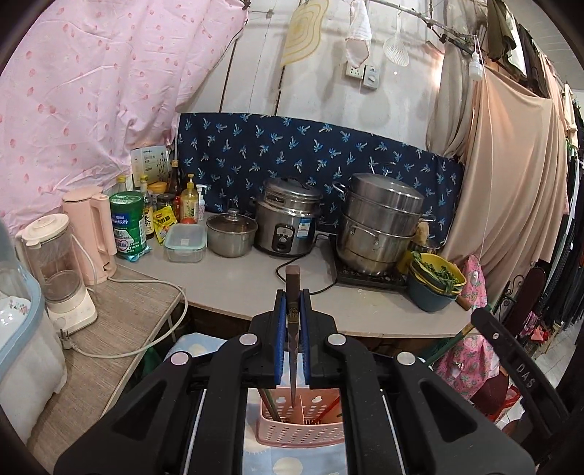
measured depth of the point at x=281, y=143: 929 mm.
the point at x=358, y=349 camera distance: 71 mm.
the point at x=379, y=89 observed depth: 894 mm.
